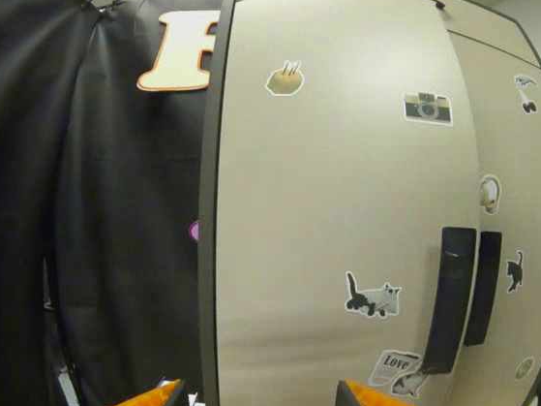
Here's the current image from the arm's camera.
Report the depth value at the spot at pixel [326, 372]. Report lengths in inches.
Around 11 in.

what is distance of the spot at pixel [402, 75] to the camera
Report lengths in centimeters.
30 cm from the camera.

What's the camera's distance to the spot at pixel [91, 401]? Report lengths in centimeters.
The camera is 52 cm from the spot at pixel [91, 401].

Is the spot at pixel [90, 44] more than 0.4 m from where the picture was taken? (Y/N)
Y

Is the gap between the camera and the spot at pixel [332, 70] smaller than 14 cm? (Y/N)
N

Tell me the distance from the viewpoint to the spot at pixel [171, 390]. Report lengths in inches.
5 in.

